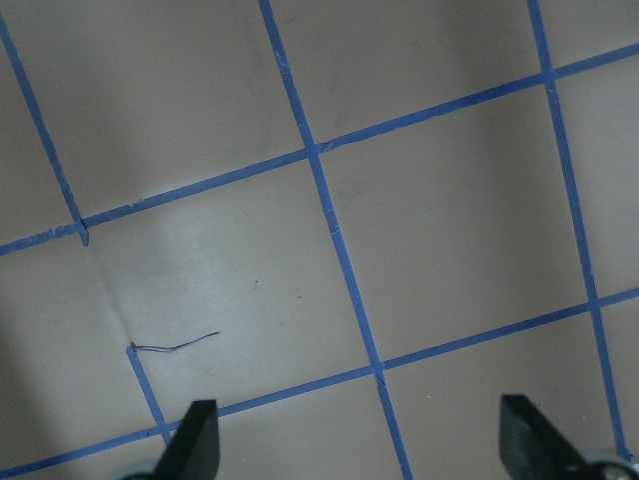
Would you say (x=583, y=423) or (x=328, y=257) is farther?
(x=583, y=423)

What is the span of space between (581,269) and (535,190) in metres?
0.099

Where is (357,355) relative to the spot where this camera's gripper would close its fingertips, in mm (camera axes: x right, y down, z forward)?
(24, 68, 338)

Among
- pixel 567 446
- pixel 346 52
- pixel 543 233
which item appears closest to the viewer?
pixel 567 446

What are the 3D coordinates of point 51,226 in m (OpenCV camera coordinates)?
(-0.279, -0.011, 0.469)

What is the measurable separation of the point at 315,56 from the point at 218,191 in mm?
161

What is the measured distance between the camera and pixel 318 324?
49.0 cm

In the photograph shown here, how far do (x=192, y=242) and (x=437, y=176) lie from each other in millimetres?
258

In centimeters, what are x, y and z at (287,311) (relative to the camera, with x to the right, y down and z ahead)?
(-4.1, 7.9, 48.7)

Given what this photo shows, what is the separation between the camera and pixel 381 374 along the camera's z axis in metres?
0.502

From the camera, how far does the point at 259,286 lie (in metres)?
0.482

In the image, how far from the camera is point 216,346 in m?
0.494

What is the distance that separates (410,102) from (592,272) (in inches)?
10.23

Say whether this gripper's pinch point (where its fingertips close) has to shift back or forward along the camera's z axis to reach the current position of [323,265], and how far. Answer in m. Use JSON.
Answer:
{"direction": "forward", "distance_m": 0.319}

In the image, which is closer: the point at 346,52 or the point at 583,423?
the point at 346,52

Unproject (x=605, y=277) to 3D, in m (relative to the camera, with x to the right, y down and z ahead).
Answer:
(0.293, 0.042, 0.482)

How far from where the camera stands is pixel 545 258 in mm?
478

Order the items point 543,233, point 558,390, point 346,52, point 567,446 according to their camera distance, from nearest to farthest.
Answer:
point 567,446
point 346,52
point 543,233
point 558,390

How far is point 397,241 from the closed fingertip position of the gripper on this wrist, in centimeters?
32.5

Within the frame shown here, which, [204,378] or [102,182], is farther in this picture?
[204,378]

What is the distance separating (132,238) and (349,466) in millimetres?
347

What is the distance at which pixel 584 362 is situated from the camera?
500 millimetres

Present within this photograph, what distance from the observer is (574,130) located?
0.453 m

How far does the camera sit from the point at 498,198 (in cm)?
46.6

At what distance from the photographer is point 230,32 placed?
435 millimetres

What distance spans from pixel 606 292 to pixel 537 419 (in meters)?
0.430

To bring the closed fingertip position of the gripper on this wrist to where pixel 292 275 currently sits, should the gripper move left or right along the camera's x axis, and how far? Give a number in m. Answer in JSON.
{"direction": "left", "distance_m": 0.046}
